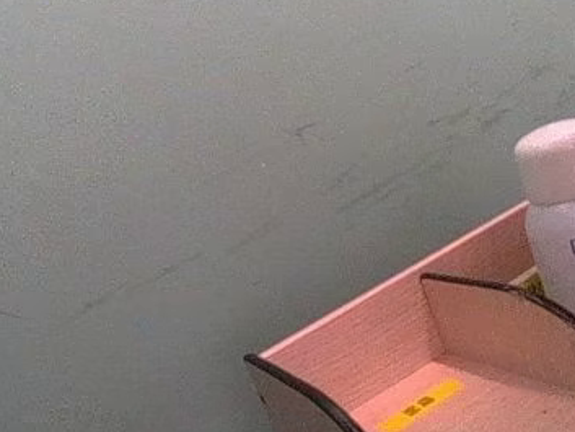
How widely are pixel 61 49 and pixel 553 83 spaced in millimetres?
372

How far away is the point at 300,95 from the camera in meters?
0.434

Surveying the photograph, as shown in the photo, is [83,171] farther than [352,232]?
No

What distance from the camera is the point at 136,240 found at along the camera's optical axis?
15.67 inches

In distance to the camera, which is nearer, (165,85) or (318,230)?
(165,85)

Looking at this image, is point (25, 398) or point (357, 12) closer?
point (25, 398)

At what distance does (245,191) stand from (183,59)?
0.302 feet

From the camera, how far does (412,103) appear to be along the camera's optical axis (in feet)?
1.545

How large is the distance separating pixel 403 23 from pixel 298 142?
4.44 inches

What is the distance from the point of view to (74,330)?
0.388m

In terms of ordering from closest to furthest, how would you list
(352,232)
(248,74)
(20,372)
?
(20,372) → (248,74) → (352,232)

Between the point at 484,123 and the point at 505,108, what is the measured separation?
22 mm

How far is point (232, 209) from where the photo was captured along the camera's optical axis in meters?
0.422

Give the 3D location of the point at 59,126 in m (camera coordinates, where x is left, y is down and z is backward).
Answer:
(0.134, -0.053, -0.370)

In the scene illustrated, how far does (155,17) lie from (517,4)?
0.905ft

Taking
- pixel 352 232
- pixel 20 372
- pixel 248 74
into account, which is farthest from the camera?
pixel 352 232

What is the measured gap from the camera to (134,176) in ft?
1.289

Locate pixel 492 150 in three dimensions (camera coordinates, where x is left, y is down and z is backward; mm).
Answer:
(-155, -49, -505)

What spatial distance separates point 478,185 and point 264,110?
0.601 ft

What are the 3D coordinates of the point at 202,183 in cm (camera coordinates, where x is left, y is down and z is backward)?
(5.5, -2.1, -41.2)

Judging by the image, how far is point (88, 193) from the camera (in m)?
0.382

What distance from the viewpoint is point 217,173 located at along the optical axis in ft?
1.363

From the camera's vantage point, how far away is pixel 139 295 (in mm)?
403
